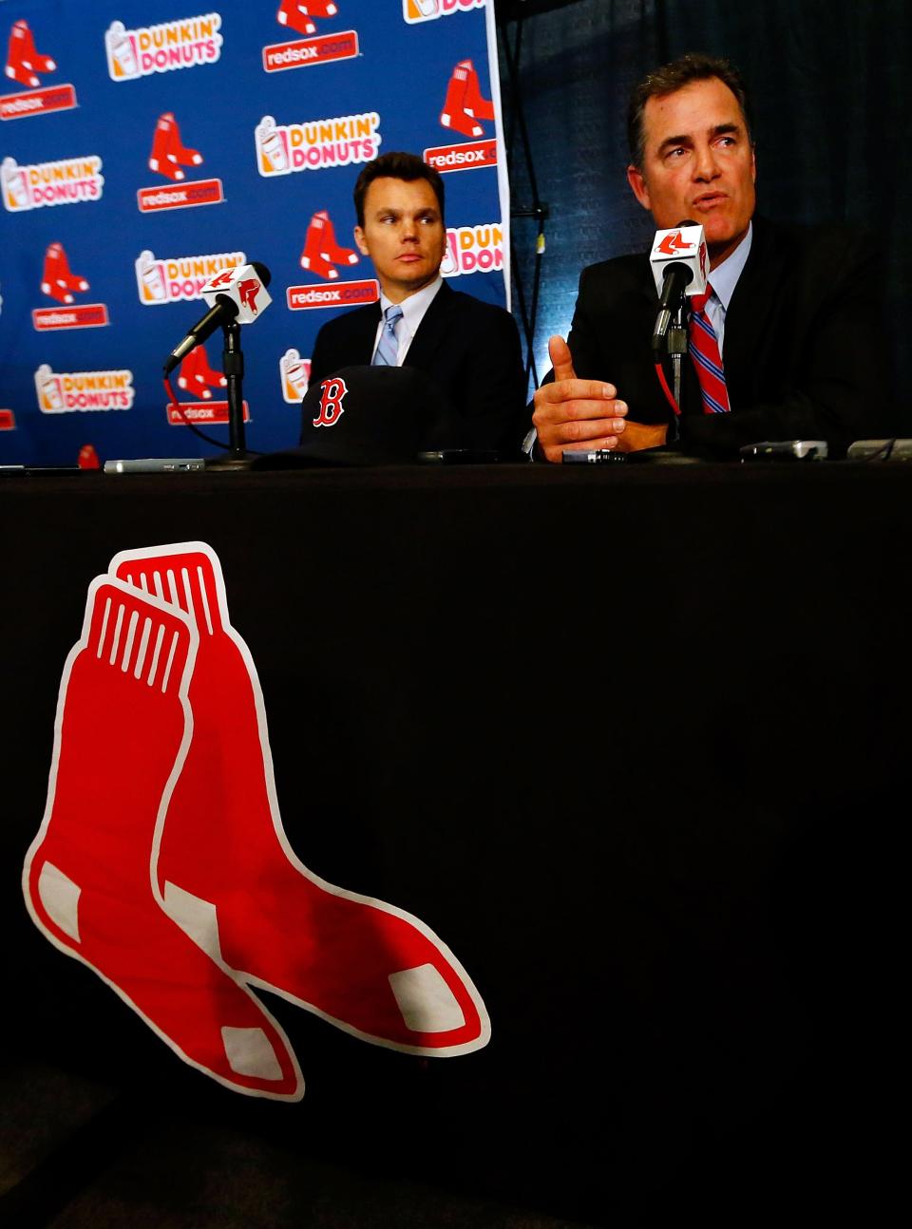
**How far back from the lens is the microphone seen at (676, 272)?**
1.45 m.

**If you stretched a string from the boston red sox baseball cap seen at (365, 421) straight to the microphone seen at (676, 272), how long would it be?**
0.40 m.

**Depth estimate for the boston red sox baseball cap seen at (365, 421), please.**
1.47 m.

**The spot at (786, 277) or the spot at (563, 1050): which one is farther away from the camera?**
The spot at (786, 277).

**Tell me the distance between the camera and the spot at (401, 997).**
1.24 m.

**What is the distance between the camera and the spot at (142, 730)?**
1.31 m.

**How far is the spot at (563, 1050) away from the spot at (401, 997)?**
0.17 m.

